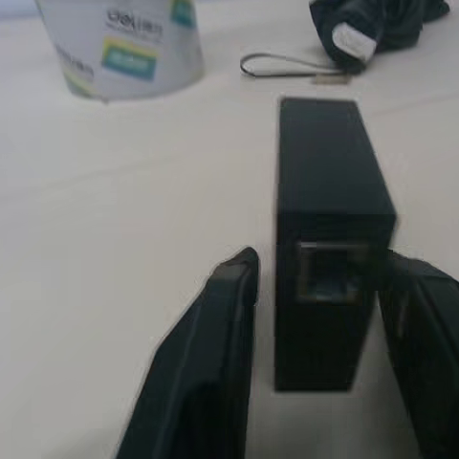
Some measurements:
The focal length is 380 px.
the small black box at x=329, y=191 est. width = 2.2 centimeters
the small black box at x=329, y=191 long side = 7.9 centimeters
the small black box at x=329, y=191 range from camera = 7.6 centimeters
